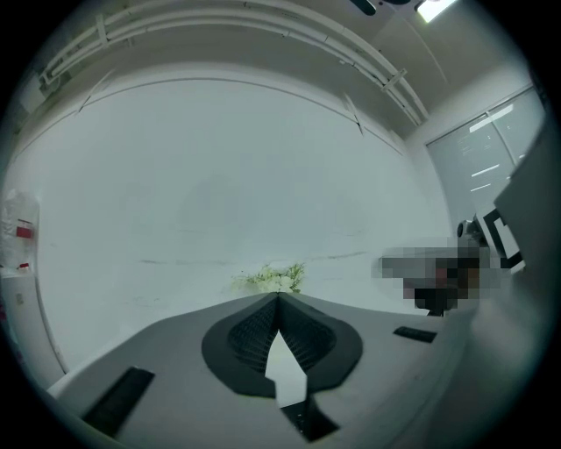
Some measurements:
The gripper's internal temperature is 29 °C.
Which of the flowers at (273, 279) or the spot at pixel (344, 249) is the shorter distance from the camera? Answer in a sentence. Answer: The flowers at (273, 279) sits closer.
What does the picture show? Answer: A fisheye view from behind a grey and black gripper shows a large pale surface, a pale green and white flower-like bunch, and a pixelated area on the right.
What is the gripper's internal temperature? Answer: The gripper's internal temperature is 29 °C.
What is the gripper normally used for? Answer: It is used for grasping and holding objects.
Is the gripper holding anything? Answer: It doesn't clearly appear to be holding anything, though a pale green and white bunch is visible just beyond its tips.
